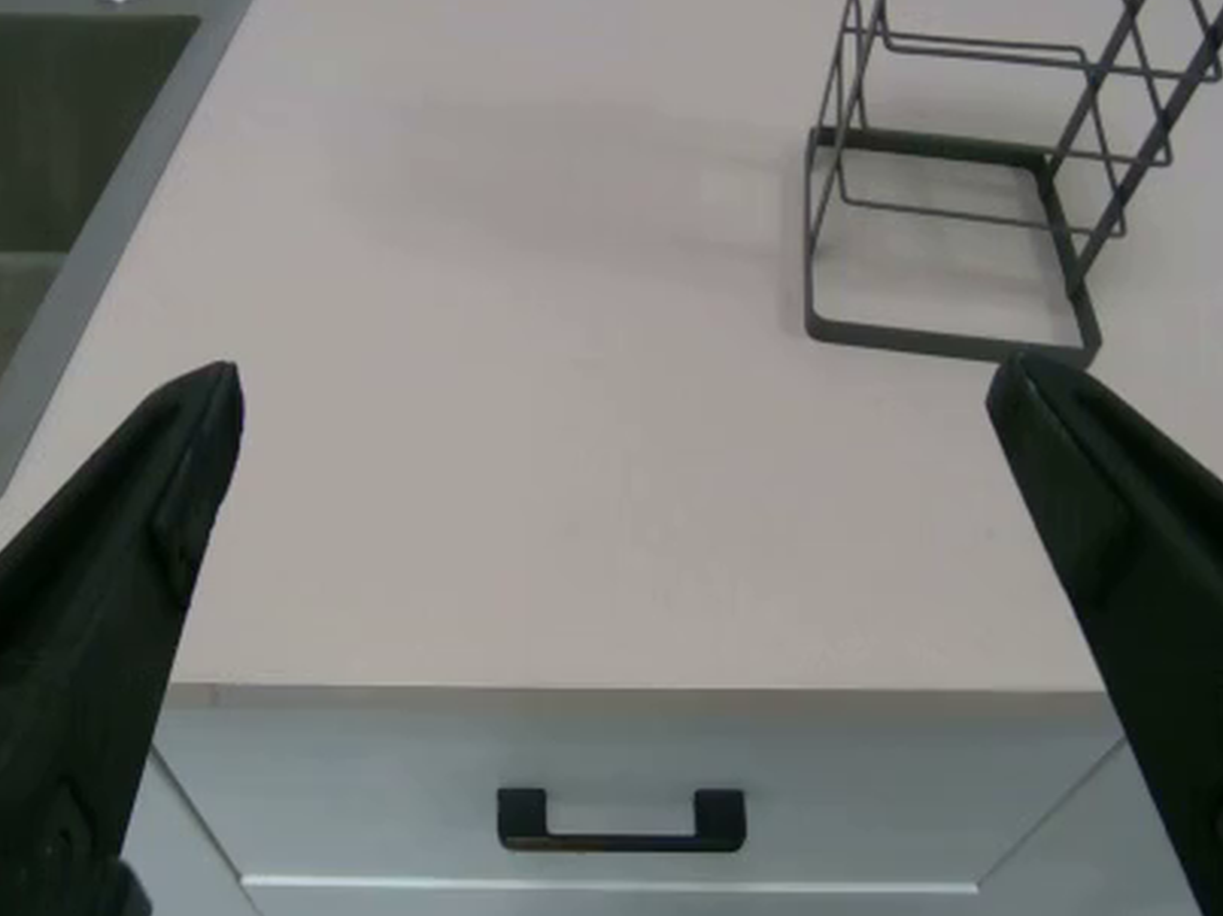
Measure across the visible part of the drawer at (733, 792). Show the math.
Real size ≈ 36.3 cm
Edge pixels: (183, 787), (1063, 795)
Size in the image = √((1063 - 183)² + (795 - 787)²) = 880 px
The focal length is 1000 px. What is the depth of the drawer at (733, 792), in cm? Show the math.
Depth = focal length × real size / size in the image = 1000 × 36.3 / 880 = 41.2 cm
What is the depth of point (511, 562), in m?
0.344
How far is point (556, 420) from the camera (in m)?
0.388
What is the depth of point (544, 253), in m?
0.456
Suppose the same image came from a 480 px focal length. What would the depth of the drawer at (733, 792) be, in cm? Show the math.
Depth = focal length × real size / size in the image = 480 × 36.3 / 880 = 19.8 cm
